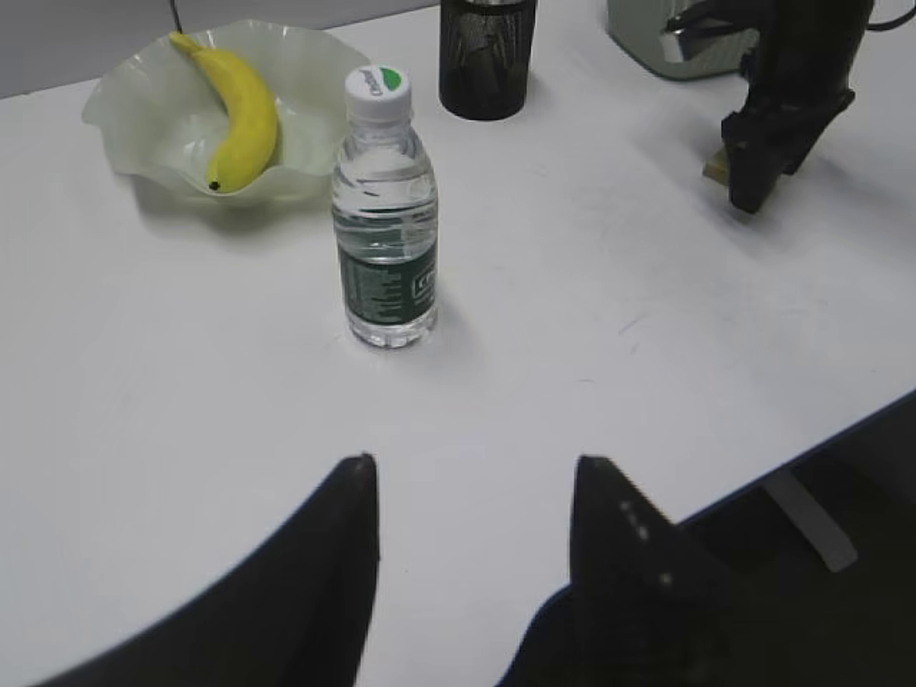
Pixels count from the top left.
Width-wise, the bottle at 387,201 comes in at 5.5 cm.
